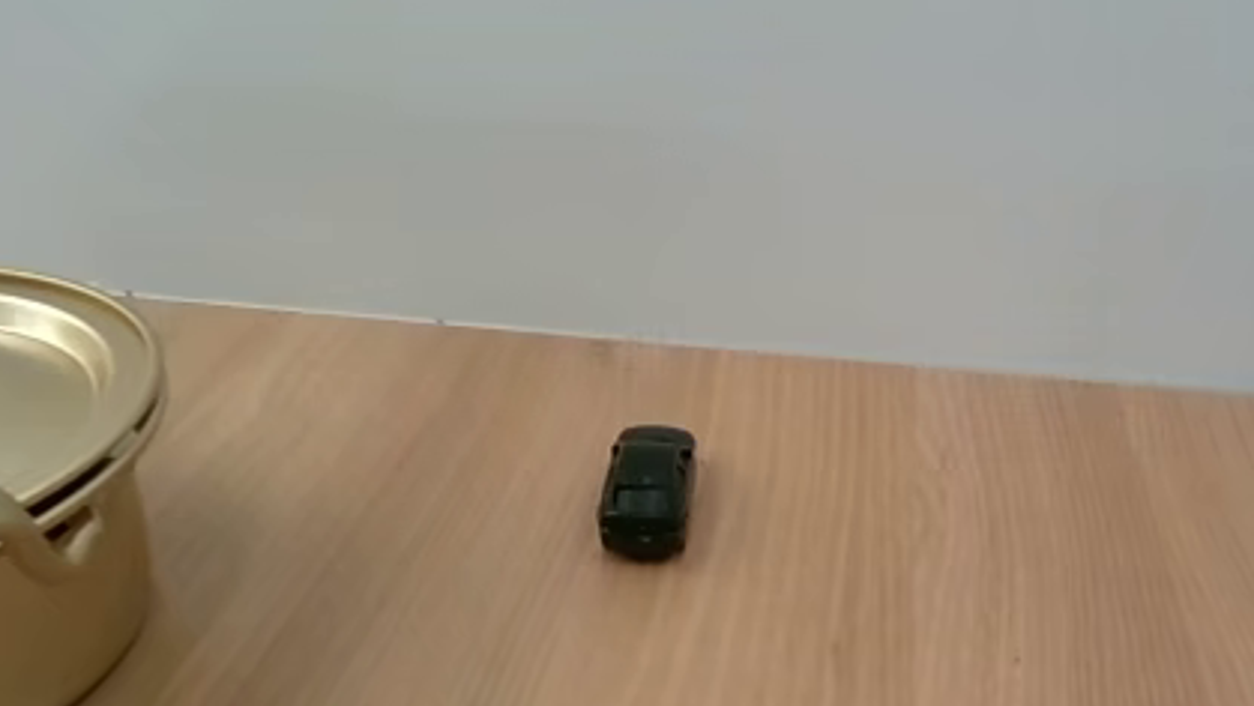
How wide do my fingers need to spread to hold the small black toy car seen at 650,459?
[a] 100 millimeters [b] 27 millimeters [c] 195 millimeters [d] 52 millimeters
b
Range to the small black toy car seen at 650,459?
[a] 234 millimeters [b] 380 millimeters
b
